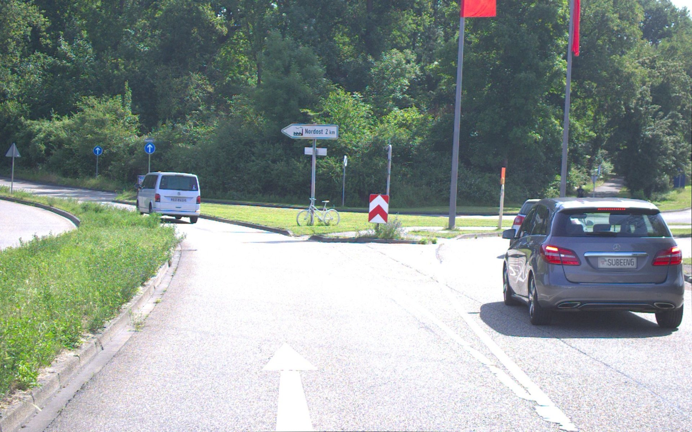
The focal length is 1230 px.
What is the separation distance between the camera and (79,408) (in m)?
8.74

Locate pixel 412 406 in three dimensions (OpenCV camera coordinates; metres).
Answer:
(0.50, 1.42, 9.03)

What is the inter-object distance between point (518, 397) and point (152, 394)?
111 inches

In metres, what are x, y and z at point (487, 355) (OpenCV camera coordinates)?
(1.40, 1.40, 12.07)

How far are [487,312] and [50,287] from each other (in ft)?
19.6

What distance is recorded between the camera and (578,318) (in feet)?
45.0

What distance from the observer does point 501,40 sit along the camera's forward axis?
3026 inches

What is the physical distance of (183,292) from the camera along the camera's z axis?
60.1 ft

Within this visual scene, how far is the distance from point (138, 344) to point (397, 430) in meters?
4.81

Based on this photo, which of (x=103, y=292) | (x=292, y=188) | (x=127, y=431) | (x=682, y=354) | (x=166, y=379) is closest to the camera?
(x=127, y=431)

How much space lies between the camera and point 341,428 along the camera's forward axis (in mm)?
8136

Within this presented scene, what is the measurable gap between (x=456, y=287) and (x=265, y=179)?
55.5 metres

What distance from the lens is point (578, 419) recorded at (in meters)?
8.68

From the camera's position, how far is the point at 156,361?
36.6ft

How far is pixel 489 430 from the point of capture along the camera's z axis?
8.14 metres

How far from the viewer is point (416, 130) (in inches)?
2987

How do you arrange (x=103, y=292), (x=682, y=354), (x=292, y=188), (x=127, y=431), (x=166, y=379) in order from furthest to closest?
(x=292, y=188)
(x=103, y=292)
(x=682, y=354)
(x=166, y=379)
(x=127, y=431)

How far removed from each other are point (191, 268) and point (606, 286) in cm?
1132

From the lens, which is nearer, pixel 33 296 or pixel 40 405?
pixel 40 405

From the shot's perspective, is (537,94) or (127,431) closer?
(127,431)

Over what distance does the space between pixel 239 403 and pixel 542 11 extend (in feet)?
226

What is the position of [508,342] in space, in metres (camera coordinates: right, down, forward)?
(1.77, 1.40, 13.29)

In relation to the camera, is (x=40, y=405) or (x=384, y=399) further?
(x=384, y=399)
